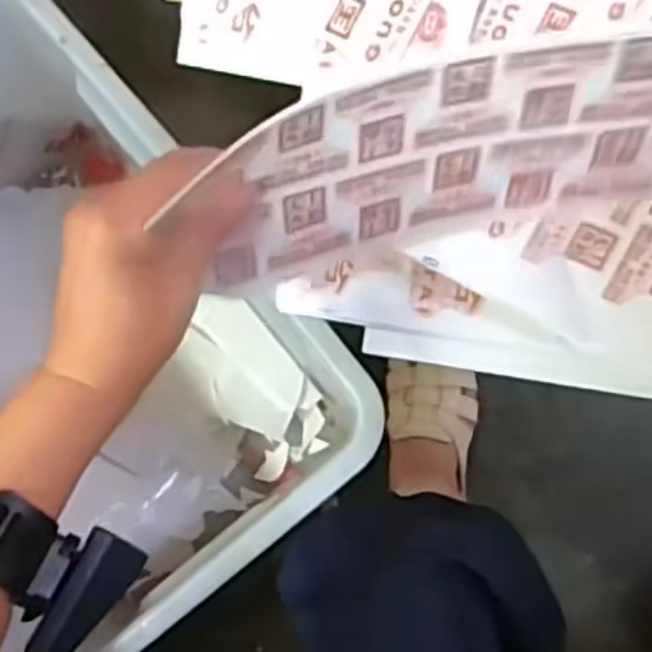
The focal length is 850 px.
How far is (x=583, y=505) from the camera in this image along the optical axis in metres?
0.969

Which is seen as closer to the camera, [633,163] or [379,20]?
[633,163]

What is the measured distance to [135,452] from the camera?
94.6cm

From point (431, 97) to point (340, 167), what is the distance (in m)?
0.052

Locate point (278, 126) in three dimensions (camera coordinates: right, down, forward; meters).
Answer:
(-0.023, -0.088, 0.398)

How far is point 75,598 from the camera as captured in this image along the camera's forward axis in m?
0.370

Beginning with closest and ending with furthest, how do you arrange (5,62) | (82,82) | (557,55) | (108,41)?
(557,55)
(82,82)
(5,62)
(108,41)

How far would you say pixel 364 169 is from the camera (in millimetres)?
438

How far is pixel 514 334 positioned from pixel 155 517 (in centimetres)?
58.3

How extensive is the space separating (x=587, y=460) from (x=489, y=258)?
0.527 meters

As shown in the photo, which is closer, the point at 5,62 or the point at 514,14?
the point at 514,14

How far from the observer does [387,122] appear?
42.0cm

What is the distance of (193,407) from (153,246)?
0.621 meters

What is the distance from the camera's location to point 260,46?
54.3 cm

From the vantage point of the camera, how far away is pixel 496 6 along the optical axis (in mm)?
527

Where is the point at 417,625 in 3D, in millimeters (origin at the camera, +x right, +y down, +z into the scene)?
(50, 162, 450)

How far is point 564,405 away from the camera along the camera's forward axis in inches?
37.56

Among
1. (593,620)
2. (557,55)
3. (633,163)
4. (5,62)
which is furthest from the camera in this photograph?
(593,620)

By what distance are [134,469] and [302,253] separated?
567 mm

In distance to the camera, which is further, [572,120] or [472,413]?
[472,413]

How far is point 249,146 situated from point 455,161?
11.5cm

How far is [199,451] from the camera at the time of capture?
0.979 m

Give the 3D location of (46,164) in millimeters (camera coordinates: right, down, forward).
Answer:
(-337, -192, 1026)
